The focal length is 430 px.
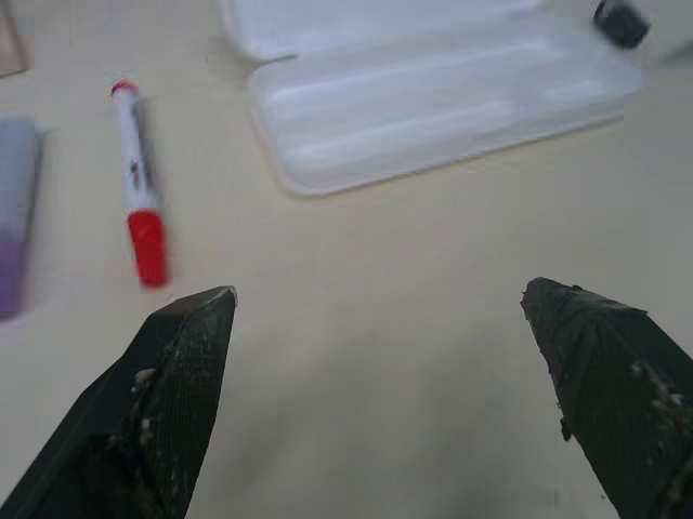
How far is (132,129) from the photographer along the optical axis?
0.697ft

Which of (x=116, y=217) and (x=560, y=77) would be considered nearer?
(x=116, y=217)

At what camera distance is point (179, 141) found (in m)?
0.209

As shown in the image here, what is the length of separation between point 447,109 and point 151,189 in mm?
151

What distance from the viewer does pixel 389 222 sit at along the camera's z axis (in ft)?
0.589

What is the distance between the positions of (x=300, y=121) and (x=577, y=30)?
19.2 cm

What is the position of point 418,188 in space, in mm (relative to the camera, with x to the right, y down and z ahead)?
(32, -33, 192)

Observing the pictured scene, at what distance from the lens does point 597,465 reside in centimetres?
7.5

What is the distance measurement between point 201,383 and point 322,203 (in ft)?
0.391

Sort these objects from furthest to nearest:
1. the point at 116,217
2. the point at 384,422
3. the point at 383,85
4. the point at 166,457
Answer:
the point at 383,85, the point at 116,217, the point at 384,422, the point at 166,457

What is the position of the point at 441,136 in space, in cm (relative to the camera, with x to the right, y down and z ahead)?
(4.7, -6.2, 21.0)

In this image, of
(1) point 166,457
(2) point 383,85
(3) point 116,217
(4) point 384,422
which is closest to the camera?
(1) point 166,457

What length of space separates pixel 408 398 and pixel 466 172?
0.116 meters

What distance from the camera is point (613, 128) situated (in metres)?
0.214

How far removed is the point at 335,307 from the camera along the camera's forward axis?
0.492 ft

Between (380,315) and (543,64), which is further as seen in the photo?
(543,64)

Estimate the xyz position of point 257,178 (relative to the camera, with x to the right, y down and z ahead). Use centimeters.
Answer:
(-4.0, -3.8, 19.6)

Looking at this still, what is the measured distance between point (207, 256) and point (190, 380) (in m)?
0.104

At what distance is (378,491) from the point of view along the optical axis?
4.31 inches

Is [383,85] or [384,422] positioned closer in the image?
[384,422]

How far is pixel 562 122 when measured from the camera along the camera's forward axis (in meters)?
0.216

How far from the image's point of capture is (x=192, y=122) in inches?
8.55

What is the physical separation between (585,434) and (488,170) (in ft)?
0.468
